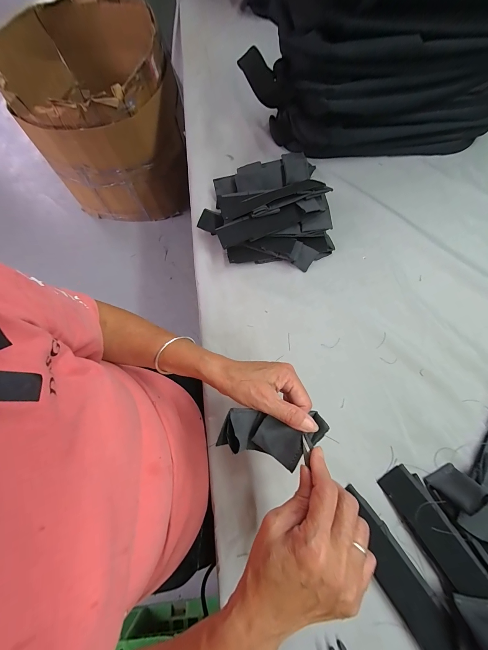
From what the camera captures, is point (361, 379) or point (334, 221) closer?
point (361, 379)

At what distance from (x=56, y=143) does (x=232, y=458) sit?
1.458m

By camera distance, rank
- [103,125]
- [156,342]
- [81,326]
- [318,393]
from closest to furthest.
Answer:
[81,326] → [156,342] → [318,393] → [103,125]

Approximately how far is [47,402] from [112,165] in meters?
1.377

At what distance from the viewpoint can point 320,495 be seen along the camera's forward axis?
0.202m

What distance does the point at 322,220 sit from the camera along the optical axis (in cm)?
45.4

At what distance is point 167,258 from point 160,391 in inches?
46.51

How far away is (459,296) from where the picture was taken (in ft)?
1.426

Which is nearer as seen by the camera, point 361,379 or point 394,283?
point 361,379

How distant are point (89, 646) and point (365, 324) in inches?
18.05

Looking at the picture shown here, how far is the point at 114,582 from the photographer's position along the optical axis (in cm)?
19.2

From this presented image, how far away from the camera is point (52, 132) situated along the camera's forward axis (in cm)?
103.9

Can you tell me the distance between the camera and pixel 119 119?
3.292ft

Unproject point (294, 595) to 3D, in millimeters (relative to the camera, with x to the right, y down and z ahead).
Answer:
(37, 197, 181)

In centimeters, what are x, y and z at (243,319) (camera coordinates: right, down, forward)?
(0.0, -1.0, 43.8)

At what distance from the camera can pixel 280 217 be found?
45.0 centimetres

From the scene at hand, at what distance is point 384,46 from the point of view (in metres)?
0.402

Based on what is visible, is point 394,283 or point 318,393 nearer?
point 318,393

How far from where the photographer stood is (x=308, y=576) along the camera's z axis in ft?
0.581

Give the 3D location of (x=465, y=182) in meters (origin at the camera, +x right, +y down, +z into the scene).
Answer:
(0.478, -0.308, 0.537)

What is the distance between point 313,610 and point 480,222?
66.9cm

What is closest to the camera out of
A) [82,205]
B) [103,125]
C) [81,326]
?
[81,326]

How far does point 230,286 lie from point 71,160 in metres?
1.241
